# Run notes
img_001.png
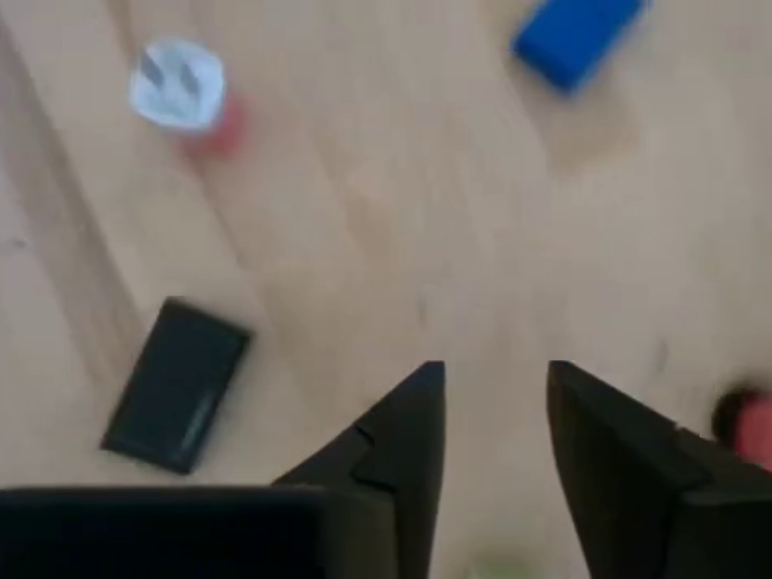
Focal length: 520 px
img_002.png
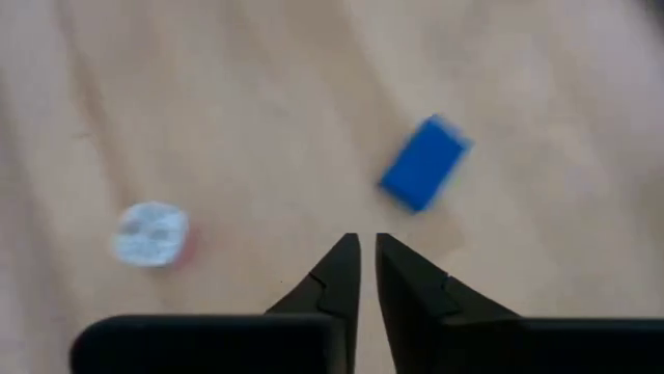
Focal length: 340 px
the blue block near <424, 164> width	36 millimetres.
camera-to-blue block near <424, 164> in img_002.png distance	228 millimetres.
